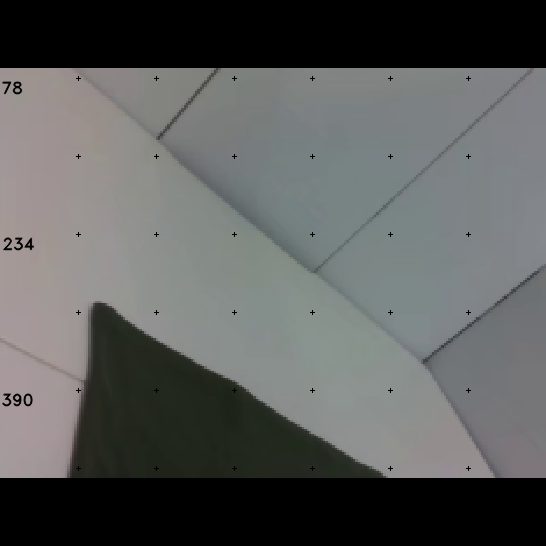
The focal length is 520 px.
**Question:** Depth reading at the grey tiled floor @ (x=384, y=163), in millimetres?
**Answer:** Approximately 878 millimetres.

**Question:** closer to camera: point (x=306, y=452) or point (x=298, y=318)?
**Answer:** Point (x=306, y=452) is the nearer one.

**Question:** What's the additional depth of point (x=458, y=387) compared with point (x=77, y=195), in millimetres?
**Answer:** Roughly 585 millimetres.

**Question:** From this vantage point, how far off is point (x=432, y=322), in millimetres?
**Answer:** 1098 millimetres, roughly.

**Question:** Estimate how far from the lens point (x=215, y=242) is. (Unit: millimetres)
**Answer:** About 685 millimetres.

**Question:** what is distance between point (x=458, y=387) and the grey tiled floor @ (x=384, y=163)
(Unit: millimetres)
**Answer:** About 500 millimetres apart.

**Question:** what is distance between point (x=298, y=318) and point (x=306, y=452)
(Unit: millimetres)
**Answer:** roughly 280 millimetres

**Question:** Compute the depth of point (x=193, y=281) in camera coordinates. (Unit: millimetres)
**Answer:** Close to 545 millimetres.

